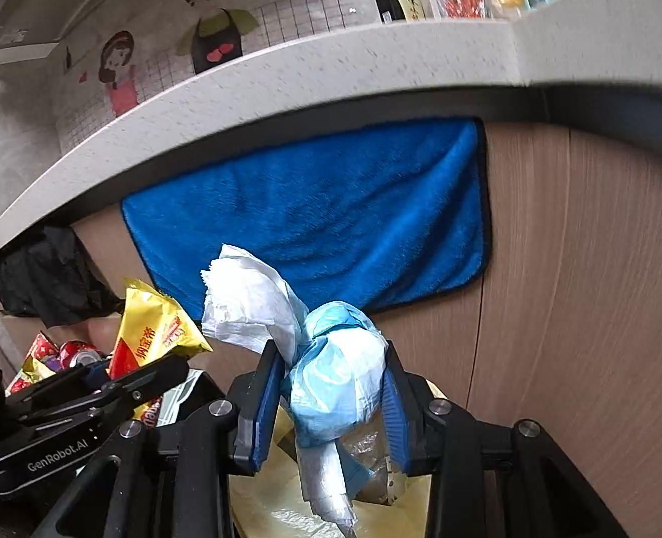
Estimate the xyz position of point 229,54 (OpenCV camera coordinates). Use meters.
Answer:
(-0.276, -0.588, 0.661)

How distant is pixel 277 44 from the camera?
2.101ft

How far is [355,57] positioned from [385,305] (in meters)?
0.214

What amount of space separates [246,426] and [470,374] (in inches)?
13.23

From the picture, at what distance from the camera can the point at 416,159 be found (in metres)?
0.223

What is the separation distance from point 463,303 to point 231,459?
0.895 ft

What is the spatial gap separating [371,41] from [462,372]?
0.353m

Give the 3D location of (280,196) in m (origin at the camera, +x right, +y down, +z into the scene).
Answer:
(-0.042, -0.060, 0.251)

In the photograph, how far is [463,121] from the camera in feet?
0.671

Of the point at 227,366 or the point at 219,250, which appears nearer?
the point at 219,250

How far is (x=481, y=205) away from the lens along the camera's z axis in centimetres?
23.2

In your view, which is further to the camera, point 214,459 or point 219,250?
point 219,250

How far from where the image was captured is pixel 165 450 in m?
0.065

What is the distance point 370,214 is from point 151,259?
237 mm

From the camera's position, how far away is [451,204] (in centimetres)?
23.3

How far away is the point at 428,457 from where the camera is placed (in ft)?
0.220

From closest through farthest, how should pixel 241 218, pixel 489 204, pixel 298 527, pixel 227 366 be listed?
pixel 298 527 < pixel 489 204 < pixel 241 218 < pixel 227 366

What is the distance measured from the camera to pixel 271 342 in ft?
0.420

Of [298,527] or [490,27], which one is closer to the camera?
[490,27]

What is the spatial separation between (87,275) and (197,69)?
2.255 feet

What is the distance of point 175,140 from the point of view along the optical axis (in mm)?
222

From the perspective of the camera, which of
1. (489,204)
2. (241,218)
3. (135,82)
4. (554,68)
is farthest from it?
(135,82)

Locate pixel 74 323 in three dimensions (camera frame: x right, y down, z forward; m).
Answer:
(-0.455, 0.096, 0.401)
